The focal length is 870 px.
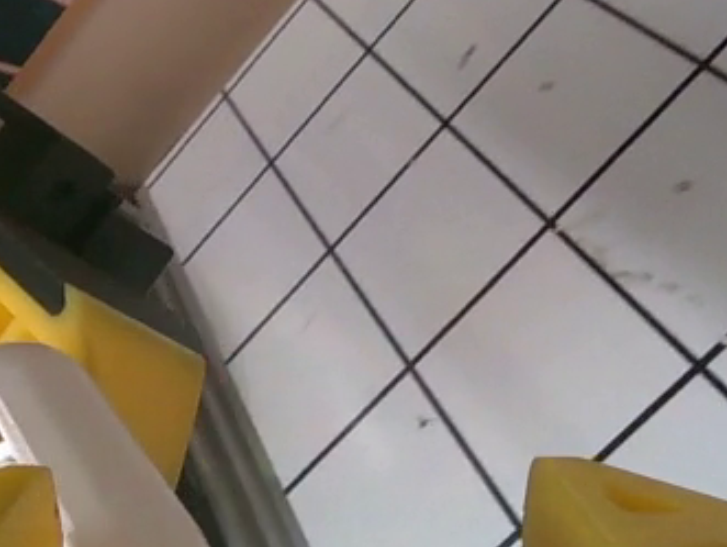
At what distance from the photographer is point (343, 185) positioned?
0.53 meters

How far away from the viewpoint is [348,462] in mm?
455

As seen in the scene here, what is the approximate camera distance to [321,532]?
0.45 meters

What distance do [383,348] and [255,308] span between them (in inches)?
4.28

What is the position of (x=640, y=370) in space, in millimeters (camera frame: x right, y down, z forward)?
(114, 39, 378)

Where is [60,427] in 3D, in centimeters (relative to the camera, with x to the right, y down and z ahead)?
(-3.8, 1.9, 10.8)

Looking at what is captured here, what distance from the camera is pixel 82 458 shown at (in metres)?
0.10

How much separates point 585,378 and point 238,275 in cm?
25.2

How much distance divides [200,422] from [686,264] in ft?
0.96

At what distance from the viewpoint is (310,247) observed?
1.741ft

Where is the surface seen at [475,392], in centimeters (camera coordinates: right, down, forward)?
(5.2, 5.5, 42.4)

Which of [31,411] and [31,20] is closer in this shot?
[31,411]

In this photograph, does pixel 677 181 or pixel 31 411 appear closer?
pixel 31 411

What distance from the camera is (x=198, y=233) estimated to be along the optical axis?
60.8 centimetres

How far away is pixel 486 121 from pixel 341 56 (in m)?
0.14

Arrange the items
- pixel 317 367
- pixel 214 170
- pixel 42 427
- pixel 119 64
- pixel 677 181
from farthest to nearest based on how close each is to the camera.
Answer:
pixel 119 64 → pixel 214 170 → pixel 317 367 → pixel 677 181 → pixel 42 427

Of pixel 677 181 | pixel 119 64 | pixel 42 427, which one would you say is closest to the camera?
pixel 42 427

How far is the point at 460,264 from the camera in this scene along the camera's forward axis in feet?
1.49

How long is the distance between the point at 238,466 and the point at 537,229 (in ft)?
0.70

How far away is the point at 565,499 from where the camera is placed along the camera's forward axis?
8.5 cm

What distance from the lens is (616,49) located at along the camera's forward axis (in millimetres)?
442

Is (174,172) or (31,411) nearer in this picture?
(31,411)

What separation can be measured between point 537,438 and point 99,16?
0.47 m
